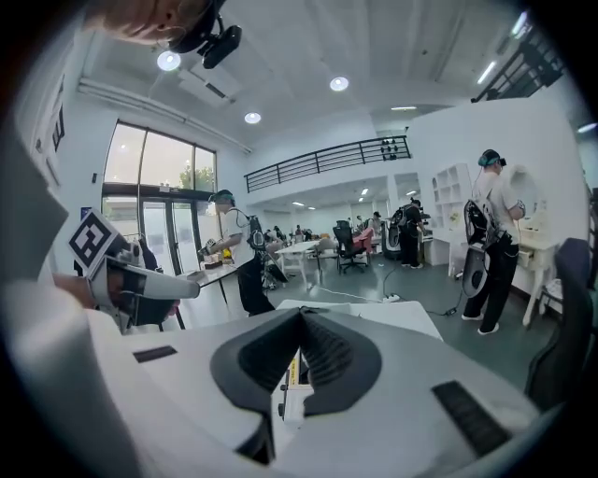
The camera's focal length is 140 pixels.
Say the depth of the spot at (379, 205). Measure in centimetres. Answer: 451.3 centimetres
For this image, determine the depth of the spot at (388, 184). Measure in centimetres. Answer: 349.0 centimetres
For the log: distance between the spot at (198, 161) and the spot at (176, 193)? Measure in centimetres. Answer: 149.2 centimetres
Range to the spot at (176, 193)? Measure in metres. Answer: 3.056 metres
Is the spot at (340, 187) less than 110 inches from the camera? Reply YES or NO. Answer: NO
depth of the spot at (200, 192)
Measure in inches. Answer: 150.9 inches
